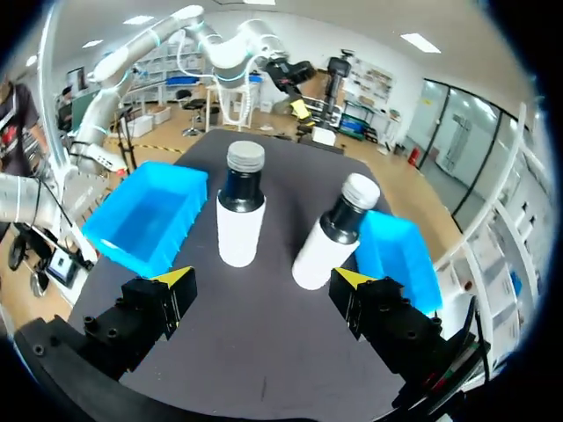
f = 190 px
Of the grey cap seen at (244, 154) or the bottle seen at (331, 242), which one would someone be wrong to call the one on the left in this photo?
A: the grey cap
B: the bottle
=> B
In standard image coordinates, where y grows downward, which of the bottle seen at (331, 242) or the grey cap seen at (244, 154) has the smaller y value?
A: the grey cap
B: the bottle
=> A
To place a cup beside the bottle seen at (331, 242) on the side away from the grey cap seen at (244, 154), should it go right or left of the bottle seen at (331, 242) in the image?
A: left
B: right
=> B
